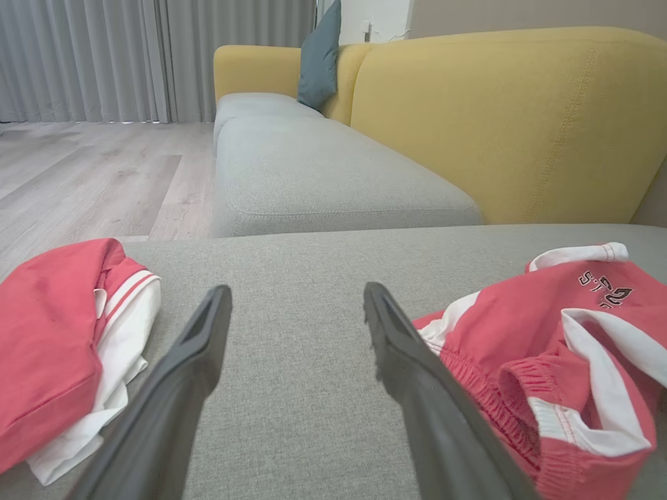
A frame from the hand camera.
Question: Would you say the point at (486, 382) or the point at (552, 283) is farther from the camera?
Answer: point at (552, 283)

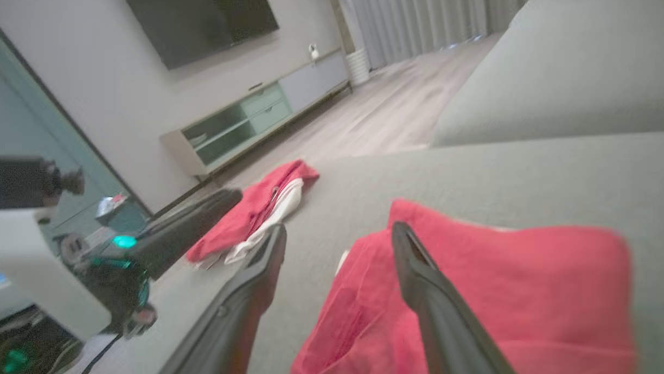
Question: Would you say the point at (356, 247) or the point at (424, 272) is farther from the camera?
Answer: point at (356, 247)

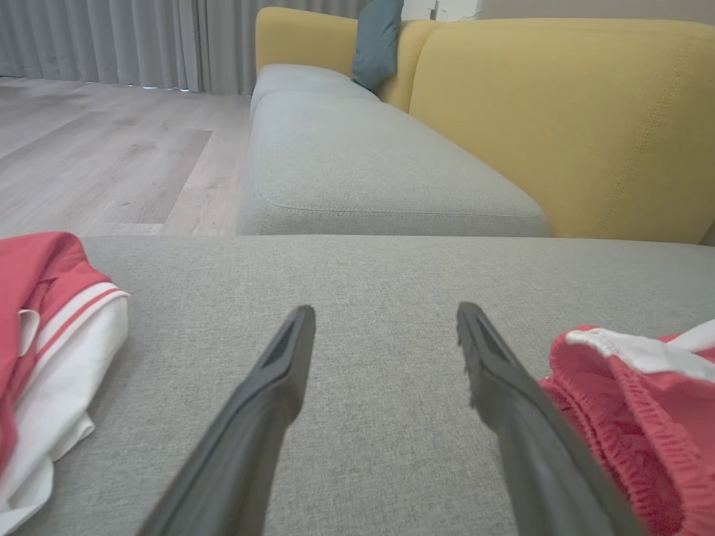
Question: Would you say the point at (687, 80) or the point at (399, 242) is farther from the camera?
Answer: point at (687, 80)

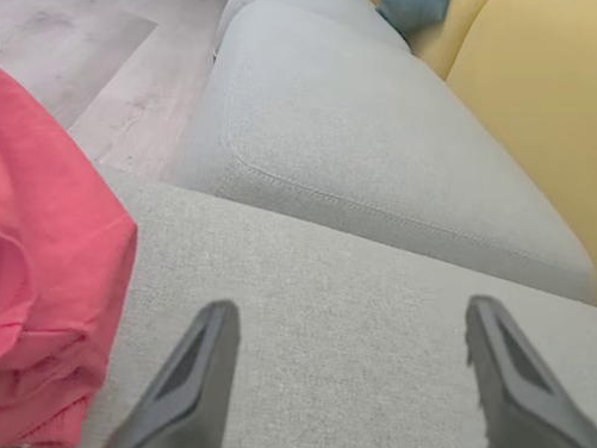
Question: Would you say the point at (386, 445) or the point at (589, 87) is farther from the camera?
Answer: point at (589, 87)

